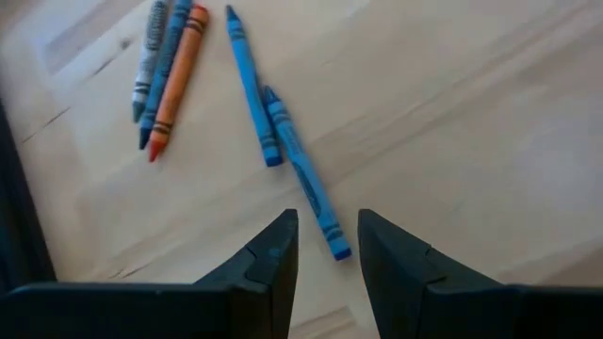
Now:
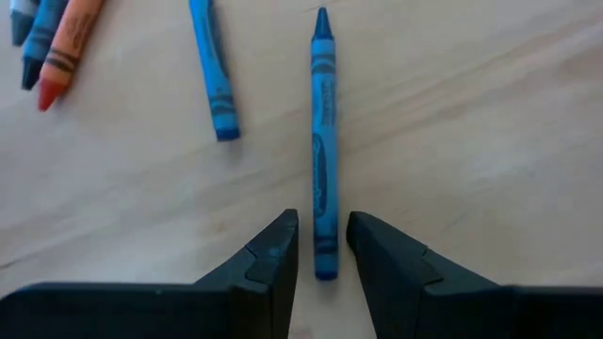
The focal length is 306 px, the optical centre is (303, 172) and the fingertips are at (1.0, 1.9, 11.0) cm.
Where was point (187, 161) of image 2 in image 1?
[247, 184]
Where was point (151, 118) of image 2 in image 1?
[221, 157]
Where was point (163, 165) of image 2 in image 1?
[231, 189]
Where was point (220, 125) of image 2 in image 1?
[267, 155]
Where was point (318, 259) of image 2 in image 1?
[331, 243]
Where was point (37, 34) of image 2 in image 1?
[147, 113]
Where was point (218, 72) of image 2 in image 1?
[264, 119]
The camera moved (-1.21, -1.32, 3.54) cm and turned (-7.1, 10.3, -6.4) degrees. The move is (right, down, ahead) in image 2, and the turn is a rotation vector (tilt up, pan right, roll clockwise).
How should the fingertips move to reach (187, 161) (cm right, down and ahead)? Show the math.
In image 1: (247, 184)
Lens distortion: small
Without the rotation = (247, 184) rotated by (7.1, -10.3, 6.4) degrees = (188, 136)
Parallax in y = 136 − 161 = -25 px
Pixels from centre = 136 − 172 = -36 px
Depth = (focal length × move down − pixels from centre × move ahead) ÷ parallax = (306 × (-1.32) − (-36) × 3.54) ÷ (-25) = (-403.92 − (-127.44)) ÷ (-25) = -276.48 ÷ (-25) = 11.1 cm
Right of the camera = (x − centre x) × depth ÷ focal length = (187 − 303) × 11.1 ÷ 306 = -4.2 cm
Down from the camera = (y − centre y) × depth ÷ focal length = (161 − 172) × 11.1 ÷ 306 = -0.4 cm
Offset = (right, down, depth) − fingertips = (-4.2, -0.4, 11.1) − (1.0, 1.9, 11.0) = (-5.2, -2.3, 0.1) cm
Is that point where the fingertips would close? no
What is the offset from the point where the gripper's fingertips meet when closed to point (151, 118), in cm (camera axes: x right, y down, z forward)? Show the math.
In image 1: (221, 157)
Lens distortion: small, but there's too little parallax to triangulate reliably
Depth by eye ≈ 11.6 cm
Right of the camera = (x − centre x) × depth ÷ focal length = (151 − 303) × 11.6 ÷ 306 = -5.8 cm
Down from the camera = (y − centre y) × depth ÷ focal length = (118 − 172) × 11.6 ÷ 306 = -2.0 cm
Offset = (right, down, depth) − fingertips = (-5.8, -2.0, 11.6) − (1.0, 1.9, 11.0) = (-6.8, -3.9, 0.6) cm
Is that point where the fingertips would close? no
